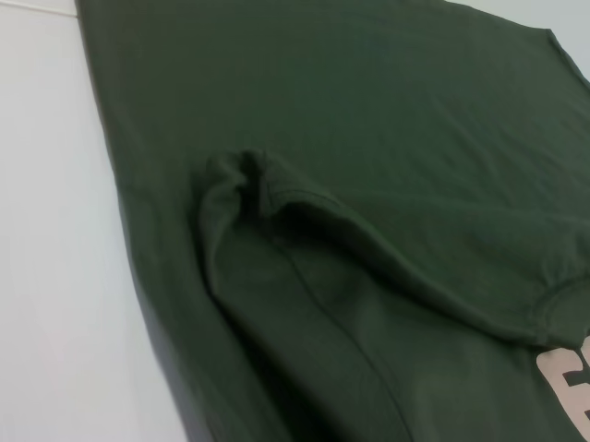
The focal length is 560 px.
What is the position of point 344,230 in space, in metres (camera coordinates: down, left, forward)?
(0.004, -0.023, 0.255)

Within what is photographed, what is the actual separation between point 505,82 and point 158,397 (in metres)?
0.411

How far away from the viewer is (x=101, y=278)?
20.4cm

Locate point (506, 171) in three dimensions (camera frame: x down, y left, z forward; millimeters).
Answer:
(-34, -144, 389)

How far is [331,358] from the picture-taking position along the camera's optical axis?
0.723ft

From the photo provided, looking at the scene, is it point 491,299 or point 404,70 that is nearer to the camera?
point 491,299

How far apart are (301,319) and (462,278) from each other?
0.108 meters

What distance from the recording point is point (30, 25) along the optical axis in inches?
10.47

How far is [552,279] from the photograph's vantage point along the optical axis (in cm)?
33.2

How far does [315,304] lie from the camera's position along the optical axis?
236 mm

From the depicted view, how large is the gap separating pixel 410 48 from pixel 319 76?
4.76 inches

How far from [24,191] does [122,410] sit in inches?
3.57

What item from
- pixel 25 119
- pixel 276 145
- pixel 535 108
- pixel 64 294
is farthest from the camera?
pixel 535 108

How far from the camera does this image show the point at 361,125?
0.340 metres

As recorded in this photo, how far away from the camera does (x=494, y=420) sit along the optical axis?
0.245 metres

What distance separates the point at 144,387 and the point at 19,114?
12.5 centimetres

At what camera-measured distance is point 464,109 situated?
16.45 inches

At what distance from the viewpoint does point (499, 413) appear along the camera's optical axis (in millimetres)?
249

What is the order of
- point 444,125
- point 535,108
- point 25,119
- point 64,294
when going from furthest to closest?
point 535,108 → point 444,125 → point 25,119 → point 64,294

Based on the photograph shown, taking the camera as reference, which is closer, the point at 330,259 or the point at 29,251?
the point at 29,251

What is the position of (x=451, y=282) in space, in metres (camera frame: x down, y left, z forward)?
(0.031, -0.079, 0.287)

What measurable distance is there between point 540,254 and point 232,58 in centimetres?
21.6

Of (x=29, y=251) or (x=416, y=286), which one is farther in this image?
(x=416, y=286)
